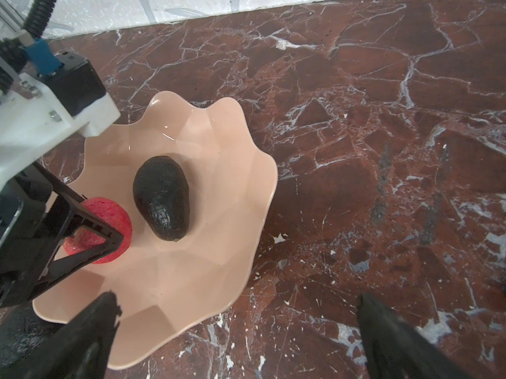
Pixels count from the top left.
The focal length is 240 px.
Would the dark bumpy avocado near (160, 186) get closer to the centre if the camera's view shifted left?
yes
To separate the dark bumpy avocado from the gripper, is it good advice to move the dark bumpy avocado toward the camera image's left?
yes
